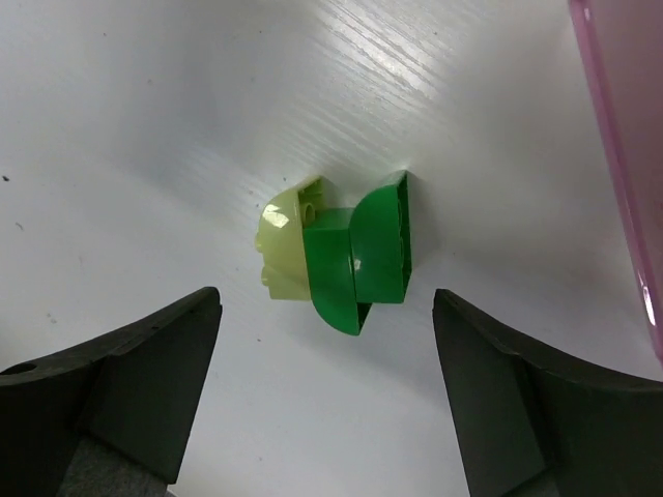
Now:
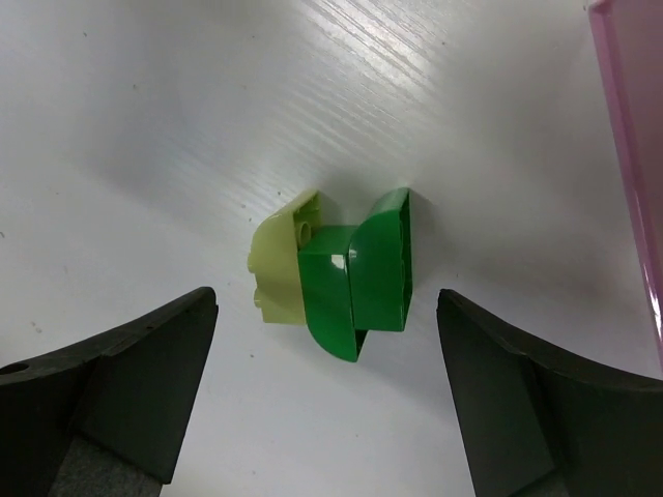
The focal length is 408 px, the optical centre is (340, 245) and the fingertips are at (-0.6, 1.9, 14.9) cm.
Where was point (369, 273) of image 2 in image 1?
[370, 248]
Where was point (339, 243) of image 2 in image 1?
[341, 221]
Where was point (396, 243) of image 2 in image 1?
[394, 219]
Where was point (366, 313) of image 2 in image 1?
[367, 286]
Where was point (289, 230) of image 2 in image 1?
[294, 207]
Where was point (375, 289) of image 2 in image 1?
[375, 262]
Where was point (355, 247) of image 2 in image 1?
[356, 223]
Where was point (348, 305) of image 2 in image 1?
[350, 279]
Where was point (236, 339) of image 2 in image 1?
[244, 323]
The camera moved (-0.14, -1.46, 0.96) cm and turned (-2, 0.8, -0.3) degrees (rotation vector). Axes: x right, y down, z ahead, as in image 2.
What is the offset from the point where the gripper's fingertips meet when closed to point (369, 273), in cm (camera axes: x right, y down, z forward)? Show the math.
Match in image 1: (370, 248)
Lens distortion: small
With the camera's turn undone = (370, 248) rotated by (2, -0.8, 0.3) degrees = (364, 234)
Shift in y = 234 − 273 = -39 px
Pixels from centre = 234 − 245 = -11 px
Depth = (focal length × move down − pixels from centre × move ahead) ÷ shift = (408 × (-1.46) − (-11) × 0.96) ÷ (-39) = (-595.68 − (-10.56)) ÷ (-39) = -585.12 ÷ (-39) = 15.0 cm
Right of the camera = (x − centre x) × depth ÷ focal length = (369 − 340) × 15.0 ÷ 408 = 1.1 cm
Down from the camera = (y − centre y) × depth ÷ focal length = (273 − 245) × 15.0 ÷ 408 = 1.0 cm
Offset = (right, down, depth) − fingertips = (1.1, 1.0, 15.0) − (-0.6, 1.9, 14.9) = (1.7, -0.9, 0.1) cm
Is that point where the fingertips would close? maybe
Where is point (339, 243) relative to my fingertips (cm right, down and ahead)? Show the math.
Match in image 1: (341, 221)
Lens distortion: small
With the camera's turn undone = (341, 221) rotated by (2, -0.8, 0.3) degrees = (335, 207)
Shift in y = 207 − 243 = -36 px
Pixels from centre = 207 − 245 = -38 px
Depth = (focal length × move down − pixels from centre × move ahead) ÷ shift = (408 × (-1.46) − (-38) × 0.96) ÷ (-36) = (-595.68 − (-36.48)) ÷ (-36) = -559.2 ÷ (-36) = 15.5 cm
Right of the camera = (x − centre x) × depth ÷ focal length = (339 − 340) × 15.5 ÷ 408 = 0.0 cm
Down from the camera = (y − centre y) × depth ÷ focal length = (243 − 245) × 15.5 ÷ 408 = -0.1 cm
Offset = (right, down, depth) − fingertips = (0.0, -0.1, 15.5) − (-0.6, 1.9, 14.9) = (0.6, -2.0, 0.6) cm
Is that point where the fingertips would close? no
